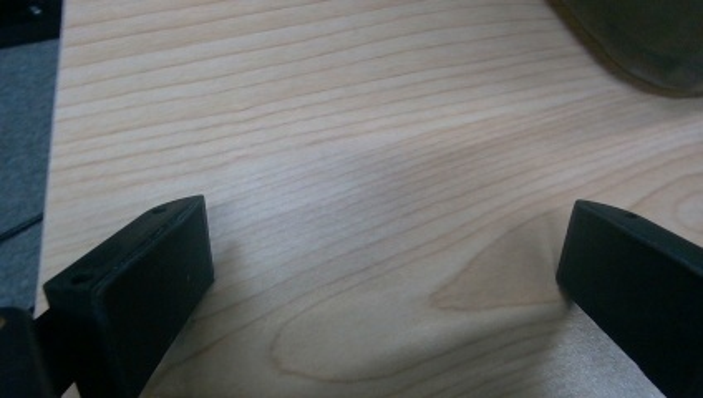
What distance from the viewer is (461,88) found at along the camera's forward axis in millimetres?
126

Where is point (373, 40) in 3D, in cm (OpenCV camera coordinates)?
(0.8, -6.0, 13.6)

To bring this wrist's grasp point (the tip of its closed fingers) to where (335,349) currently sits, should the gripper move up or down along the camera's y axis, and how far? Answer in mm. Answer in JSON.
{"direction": "down", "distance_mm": 30}

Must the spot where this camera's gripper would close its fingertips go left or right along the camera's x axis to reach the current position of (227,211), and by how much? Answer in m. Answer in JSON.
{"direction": "left", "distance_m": 0.046}

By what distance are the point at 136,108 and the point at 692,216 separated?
0.179 meters

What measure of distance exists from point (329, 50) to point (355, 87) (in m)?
0.020

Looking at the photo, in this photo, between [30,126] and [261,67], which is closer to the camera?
[261,67]

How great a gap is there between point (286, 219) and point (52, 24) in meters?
1.341

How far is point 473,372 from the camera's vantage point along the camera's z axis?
8.9 cm

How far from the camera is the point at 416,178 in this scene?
11.1cm

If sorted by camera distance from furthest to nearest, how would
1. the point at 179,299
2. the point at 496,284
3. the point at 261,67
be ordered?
the point at 261,67, the point at 496,284, the point at 179,299

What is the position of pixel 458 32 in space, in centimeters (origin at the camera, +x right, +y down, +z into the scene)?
(4.1, -6.4, 13.8)

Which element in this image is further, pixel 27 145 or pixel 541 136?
pixel 27 145

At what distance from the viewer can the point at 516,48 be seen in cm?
13.4

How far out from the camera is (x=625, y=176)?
112mm

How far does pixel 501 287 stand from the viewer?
0.320 ft

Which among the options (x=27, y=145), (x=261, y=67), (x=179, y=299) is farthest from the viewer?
(x=27, y=145)

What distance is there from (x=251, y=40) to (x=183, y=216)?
8.7 cm

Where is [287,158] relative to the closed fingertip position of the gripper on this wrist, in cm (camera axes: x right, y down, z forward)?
(-3.0, -2.0, 0.1)

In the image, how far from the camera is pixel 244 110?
122mm

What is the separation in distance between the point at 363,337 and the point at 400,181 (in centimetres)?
4.6

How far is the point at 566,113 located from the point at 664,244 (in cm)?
7.1

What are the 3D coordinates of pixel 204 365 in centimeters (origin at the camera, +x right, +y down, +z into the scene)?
(-3.7, 4.1, 8.9)

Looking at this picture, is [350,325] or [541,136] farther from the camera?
[541,136]

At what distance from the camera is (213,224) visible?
10.4 centimetres

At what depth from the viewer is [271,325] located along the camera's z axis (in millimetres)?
93

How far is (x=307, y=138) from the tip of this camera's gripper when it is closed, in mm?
36
